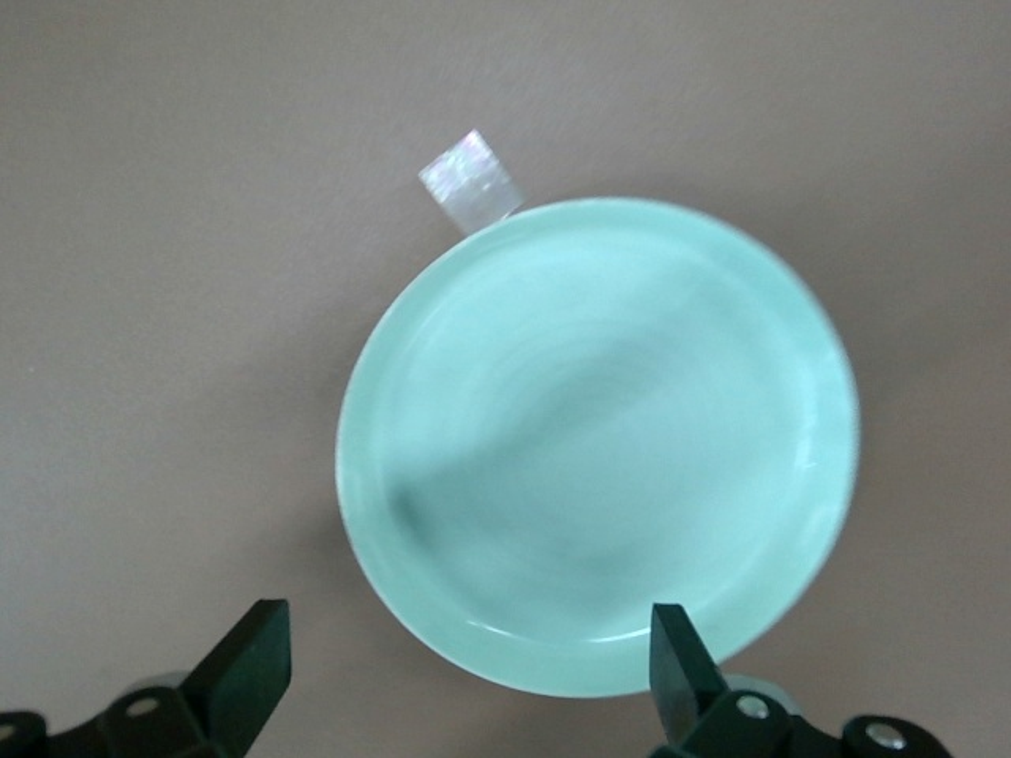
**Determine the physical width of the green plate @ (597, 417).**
7.5 inches

